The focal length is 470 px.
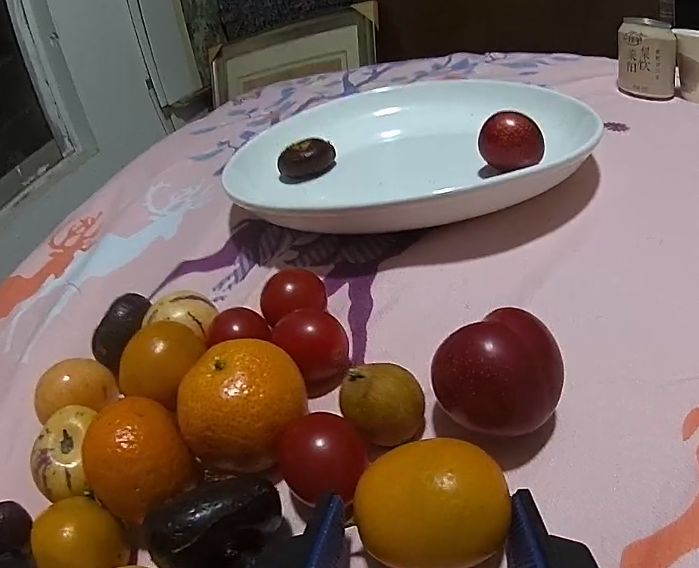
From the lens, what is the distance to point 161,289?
28.1cm

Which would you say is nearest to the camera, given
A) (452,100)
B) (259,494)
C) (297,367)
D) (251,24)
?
(259,494)

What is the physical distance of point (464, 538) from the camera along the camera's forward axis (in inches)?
3.69

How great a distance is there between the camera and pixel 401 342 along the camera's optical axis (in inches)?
7.42

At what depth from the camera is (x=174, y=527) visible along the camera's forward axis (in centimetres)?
10.4

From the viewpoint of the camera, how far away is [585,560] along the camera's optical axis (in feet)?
0.239

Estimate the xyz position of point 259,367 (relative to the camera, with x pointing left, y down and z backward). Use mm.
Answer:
(30, 26, -148)

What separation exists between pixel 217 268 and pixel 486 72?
434mm

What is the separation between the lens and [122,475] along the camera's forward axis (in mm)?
127

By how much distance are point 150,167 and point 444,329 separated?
0.478 meters

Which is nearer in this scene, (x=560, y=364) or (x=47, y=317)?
(x=560, y=364)

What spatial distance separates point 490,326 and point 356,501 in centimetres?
6.3

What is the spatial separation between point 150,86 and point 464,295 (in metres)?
1.650

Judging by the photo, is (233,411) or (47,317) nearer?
(233,411)

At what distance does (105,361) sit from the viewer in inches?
7.95

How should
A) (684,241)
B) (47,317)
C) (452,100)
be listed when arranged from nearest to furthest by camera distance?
(684,241) < (47,317) < (452,100)

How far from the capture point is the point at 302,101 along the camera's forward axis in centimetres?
57.5

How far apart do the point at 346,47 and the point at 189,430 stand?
1.463 m

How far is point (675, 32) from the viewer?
36.3 centimetres

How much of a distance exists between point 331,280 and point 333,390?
2.96 inches

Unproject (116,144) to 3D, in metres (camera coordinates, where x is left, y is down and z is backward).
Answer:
(0.794, -0.504, -1.401)

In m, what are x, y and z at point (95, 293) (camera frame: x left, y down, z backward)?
(0.189, -0.003, -0.310)

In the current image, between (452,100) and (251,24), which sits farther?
(251,24)
